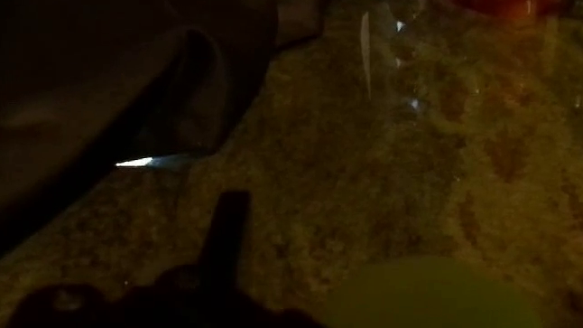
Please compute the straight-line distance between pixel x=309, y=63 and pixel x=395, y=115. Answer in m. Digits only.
0.135
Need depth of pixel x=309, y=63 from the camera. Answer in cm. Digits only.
58.2
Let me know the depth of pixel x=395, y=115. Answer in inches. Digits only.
18.7
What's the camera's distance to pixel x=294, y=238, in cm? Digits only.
35.1
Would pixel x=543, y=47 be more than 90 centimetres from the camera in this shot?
No
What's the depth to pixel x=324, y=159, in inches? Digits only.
16.7
